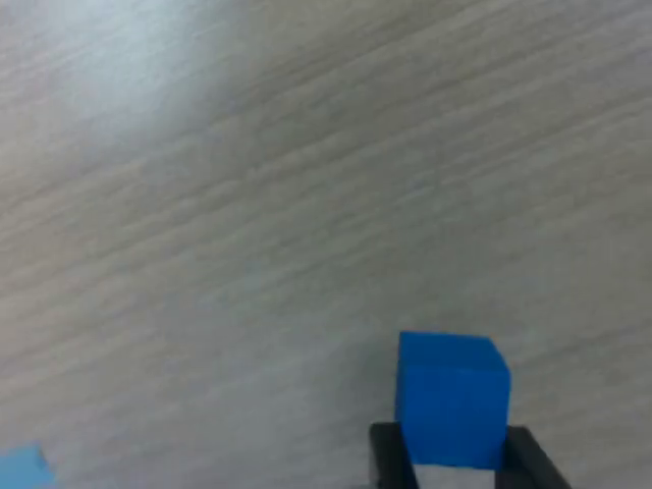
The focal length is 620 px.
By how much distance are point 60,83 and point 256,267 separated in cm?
7.8

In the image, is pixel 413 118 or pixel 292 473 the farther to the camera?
pixel 292 473

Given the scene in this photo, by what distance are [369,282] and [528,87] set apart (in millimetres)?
73

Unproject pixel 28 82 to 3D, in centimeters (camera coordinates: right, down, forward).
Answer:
(-8.7, -4.8, 18.4)

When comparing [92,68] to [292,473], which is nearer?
[92,68]

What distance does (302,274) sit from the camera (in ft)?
0.636

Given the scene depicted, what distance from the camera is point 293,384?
0.203m

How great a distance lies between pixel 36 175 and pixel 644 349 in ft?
0.635

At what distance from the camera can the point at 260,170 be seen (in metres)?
0.187

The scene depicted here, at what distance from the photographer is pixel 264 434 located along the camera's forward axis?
20.8 centimetres

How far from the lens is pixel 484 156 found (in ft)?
0.599

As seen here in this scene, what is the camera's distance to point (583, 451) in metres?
0.204

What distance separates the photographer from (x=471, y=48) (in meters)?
0.176

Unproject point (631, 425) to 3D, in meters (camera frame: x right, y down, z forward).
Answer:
(0.098, 0.057, 0.201)

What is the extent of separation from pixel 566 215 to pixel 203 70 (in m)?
0.115

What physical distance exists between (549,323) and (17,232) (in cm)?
16.7

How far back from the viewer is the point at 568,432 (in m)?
0.202

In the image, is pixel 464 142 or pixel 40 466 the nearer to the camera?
pixel 464 142

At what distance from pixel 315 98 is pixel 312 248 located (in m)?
0.045

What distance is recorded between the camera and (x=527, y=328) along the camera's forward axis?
0.195 metres

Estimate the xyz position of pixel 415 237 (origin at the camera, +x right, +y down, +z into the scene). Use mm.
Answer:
(27, -3, 189)
